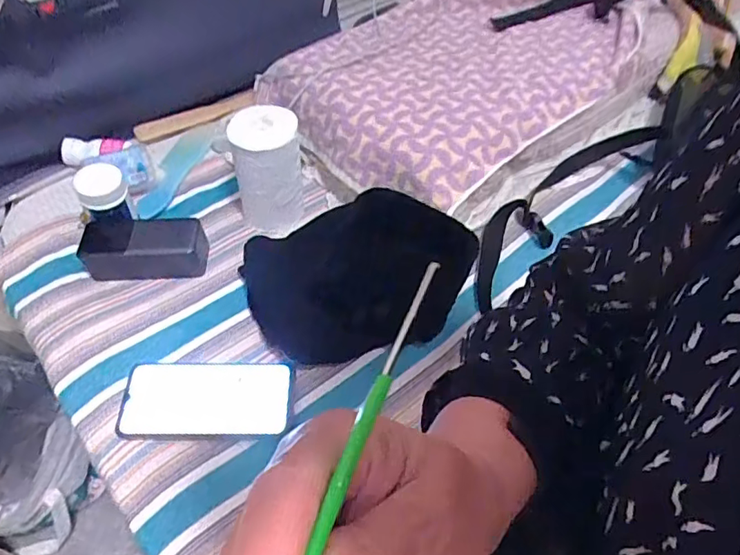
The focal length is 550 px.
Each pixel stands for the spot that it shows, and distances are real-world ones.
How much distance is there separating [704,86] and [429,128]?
2.328 feet

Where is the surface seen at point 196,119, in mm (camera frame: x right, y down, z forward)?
(-272, -247, 859)

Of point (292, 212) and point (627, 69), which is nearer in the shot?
point (292, 212)

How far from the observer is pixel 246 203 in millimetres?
676

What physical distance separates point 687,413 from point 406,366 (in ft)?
1.314

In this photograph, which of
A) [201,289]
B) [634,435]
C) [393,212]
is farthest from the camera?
[201,289]

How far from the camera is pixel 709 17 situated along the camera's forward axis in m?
1.069

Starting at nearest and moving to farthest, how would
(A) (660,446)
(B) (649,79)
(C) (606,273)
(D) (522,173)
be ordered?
(A) (660,446) → (C) (606,273) → (D) (522,173) → (B) (649,79)

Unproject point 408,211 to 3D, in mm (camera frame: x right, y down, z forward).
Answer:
(40, -70, 578)

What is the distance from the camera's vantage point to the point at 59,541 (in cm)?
93.0

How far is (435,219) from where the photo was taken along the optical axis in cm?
58.2

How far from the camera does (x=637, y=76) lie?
35.52 inches

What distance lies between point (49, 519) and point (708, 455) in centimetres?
102.0

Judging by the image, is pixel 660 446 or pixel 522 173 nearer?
pixel 660 446

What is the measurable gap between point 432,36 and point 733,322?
2.686ft

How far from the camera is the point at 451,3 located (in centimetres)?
106.4

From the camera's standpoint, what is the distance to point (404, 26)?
3.067 feet

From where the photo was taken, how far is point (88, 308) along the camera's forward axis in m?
0.620

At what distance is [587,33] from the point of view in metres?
0.907

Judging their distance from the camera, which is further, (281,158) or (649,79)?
(649,79)

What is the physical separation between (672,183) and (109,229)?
61.5 cm

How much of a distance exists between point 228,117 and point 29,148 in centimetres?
27.7

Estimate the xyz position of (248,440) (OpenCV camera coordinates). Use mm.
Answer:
(-114, 154, 516)
